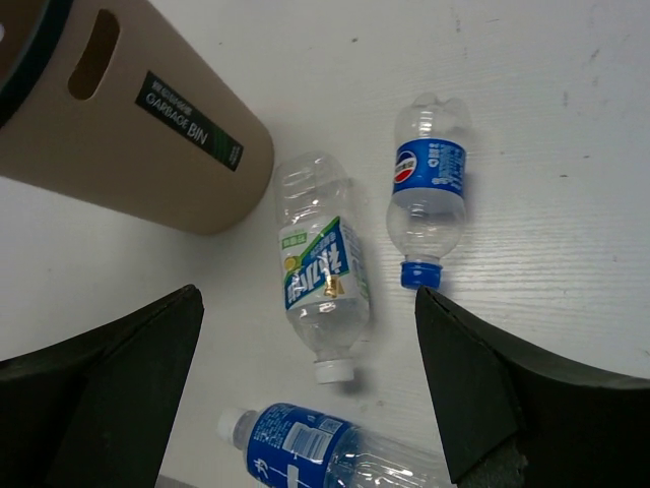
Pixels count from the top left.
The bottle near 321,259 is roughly 6.8 cm across.
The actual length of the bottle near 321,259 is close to 19.6 cm.
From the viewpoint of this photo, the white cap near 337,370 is 30.6 cm away.
